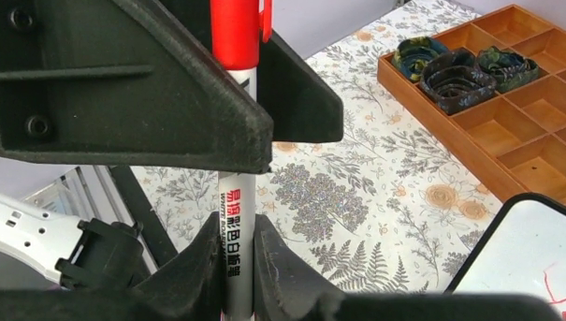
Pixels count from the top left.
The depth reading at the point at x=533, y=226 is 0.328m.
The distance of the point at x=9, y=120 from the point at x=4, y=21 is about 0.027m.
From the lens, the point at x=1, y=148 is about 0.107m away.
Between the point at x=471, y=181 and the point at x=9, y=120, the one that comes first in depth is the point at x=9, y=120.
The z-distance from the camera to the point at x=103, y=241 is 0.408m.
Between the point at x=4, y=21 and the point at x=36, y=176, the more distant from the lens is the point at x=36, y=176.
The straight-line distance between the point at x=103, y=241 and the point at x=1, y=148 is 0.333m.
